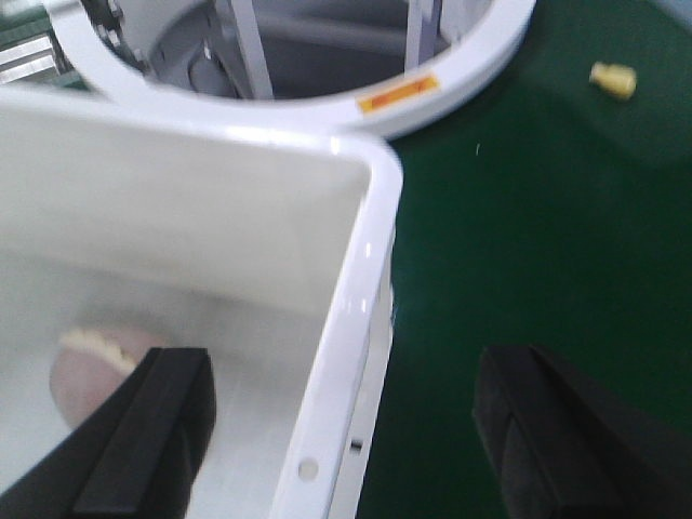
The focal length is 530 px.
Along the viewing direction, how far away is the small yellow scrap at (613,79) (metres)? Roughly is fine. 0.58 metres
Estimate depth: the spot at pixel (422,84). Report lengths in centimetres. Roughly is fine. 54 centimetres
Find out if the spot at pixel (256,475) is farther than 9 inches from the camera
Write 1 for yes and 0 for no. 1
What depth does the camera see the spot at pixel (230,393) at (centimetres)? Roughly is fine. 41 centimetres
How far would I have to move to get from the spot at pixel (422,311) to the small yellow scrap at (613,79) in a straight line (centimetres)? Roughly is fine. 35 centimetres
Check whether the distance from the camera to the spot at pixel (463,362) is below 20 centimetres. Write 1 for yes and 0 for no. 0
